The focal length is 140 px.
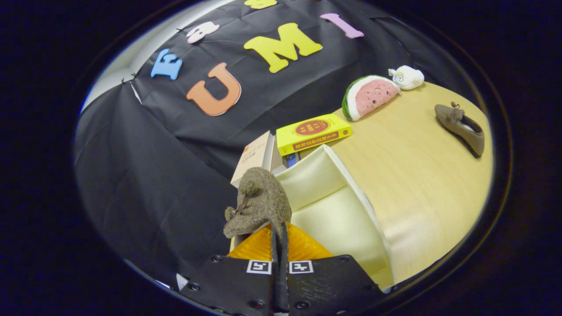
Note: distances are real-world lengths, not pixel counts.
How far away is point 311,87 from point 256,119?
37.4 centimetres

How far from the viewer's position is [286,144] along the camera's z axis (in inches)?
18.37

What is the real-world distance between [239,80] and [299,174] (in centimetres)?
70.0

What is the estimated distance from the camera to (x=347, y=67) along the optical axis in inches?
22.98

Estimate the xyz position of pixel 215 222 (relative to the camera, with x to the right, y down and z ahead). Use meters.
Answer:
(-0.448, 0.459, 0.740)

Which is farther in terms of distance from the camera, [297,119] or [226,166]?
[226,166]

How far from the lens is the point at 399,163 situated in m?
0.27

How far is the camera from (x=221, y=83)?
628mm

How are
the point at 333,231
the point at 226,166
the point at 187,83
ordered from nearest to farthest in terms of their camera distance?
the point at 333,231, the point at 187,83, the point at 226,166

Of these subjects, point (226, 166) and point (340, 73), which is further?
point (226, 166)

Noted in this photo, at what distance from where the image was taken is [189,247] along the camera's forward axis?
51.1cm

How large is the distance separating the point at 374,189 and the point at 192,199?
35.31 inches

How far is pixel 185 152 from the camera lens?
765mm

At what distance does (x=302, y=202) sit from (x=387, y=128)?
0.39 m

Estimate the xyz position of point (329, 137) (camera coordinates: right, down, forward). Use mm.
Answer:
(151, -91, 463)

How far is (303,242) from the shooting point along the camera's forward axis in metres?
0.10

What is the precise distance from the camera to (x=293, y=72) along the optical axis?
0.62m

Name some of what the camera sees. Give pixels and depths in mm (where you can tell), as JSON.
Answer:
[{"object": "open storage box", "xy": [338, 206], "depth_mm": 285}, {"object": "black cloth wall", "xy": [153, 175]}, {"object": "tan-covered book", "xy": [254, 158], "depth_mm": 492}, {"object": "brown suede shoe", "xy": [259, 206]}, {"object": "yellow book", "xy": [312, 133], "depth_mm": 475}, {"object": "watermelon-slice plush", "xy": [369, 96], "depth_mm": 422}]
